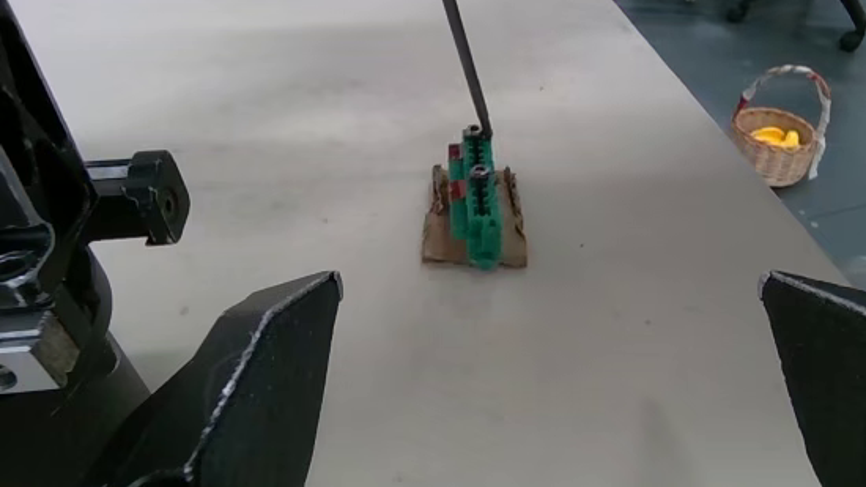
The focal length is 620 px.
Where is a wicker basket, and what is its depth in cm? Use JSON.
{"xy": [781, 167], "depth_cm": 127.8}
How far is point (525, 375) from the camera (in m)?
0.137
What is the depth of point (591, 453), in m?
0.125
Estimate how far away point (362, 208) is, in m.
0.178
